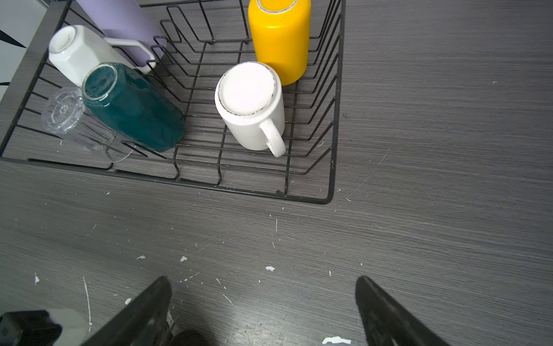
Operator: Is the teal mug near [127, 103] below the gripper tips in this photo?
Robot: No.
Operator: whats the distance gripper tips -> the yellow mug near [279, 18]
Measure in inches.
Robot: The yellow mug near [279, 18] is 10.2in away.
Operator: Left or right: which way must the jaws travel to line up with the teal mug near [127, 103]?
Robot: Looks like left.
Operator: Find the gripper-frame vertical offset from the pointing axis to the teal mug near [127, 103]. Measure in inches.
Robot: Go 2.2in up.
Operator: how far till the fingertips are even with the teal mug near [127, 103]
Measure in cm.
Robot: 17.6cm forward.
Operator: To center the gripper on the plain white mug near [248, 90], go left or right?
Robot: The plain white mug near [248, 90]? left.
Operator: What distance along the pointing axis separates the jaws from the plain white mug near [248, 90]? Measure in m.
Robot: Around 0.180m forward.
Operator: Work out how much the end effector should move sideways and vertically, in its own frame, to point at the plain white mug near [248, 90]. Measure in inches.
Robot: It's 0.9in left and 2.7in up.
